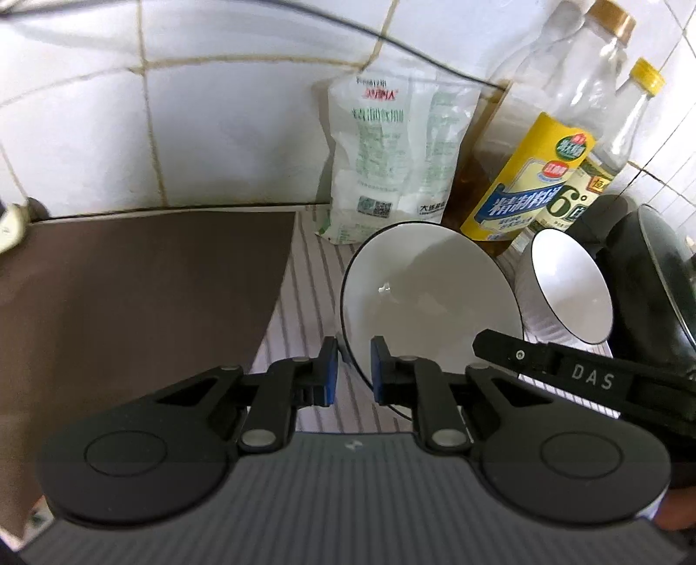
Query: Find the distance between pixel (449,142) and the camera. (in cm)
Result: Around 22.5 cm.
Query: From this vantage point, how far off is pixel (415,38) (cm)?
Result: 16.7 cm, roughly.
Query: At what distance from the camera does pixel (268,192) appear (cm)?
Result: I'd say 26.6 cm.
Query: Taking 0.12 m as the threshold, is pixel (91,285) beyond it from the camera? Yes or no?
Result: Yes
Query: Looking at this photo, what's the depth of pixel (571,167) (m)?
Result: Around 0.199 m.
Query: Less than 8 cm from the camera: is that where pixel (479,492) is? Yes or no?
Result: Yes
